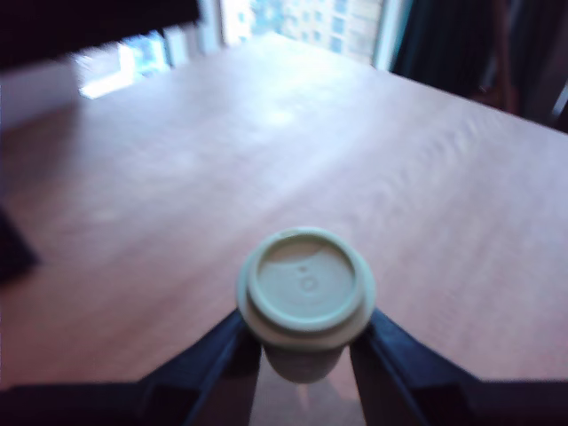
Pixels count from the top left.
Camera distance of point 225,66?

roughly 532 millimeters

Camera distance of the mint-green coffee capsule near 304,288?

roughly 97 millimeters

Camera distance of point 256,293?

roughly 94 millimeters

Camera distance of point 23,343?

roughly 230 millimeters

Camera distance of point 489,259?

roughly 292 millimeters

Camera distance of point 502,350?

roughly 240 millimeters

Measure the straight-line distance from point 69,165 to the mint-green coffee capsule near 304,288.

roughly 327 millimeters

